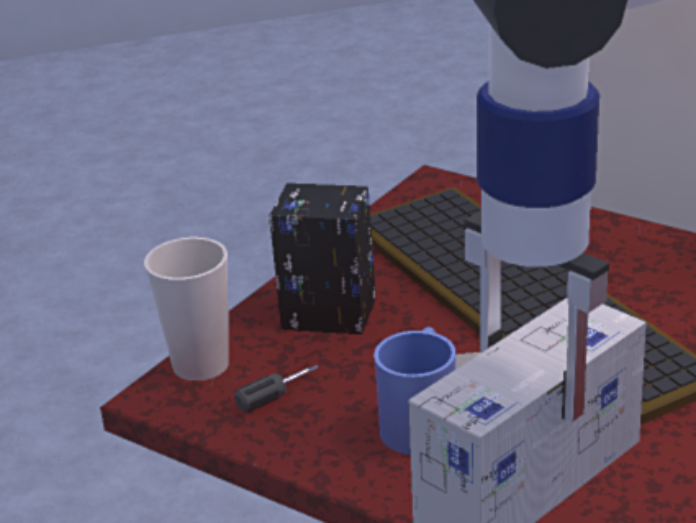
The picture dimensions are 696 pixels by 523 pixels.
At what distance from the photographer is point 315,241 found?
1345mm

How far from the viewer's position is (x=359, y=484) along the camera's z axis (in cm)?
119.9

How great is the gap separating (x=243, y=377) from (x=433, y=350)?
0.194 meters

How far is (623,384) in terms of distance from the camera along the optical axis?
102.5 cm

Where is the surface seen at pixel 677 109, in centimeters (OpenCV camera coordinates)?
(37.7, -17.5, 169.5)

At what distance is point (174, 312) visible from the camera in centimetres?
129.7

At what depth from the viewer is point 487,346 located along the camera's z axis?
1.003 m

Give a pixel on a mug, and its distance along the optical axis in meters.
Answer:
(402, 387), 1.195 meters

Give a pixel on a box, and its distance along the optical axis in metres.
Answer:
[323,258], 1.352 metres

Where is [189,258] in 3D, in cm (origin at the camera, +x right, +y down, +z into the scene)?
(-14.4, -0.3, 134.2)

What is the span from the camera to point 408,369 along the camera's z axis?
1.259 metres

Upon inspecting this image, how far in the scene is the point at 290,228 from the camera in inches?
52.88

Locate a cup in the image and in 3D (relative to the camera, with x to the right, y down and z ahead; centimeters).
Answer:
(192, 304), at (-13.6, 3.7, 129.0)

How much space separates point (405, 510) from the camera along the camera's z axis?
1167 millimetres
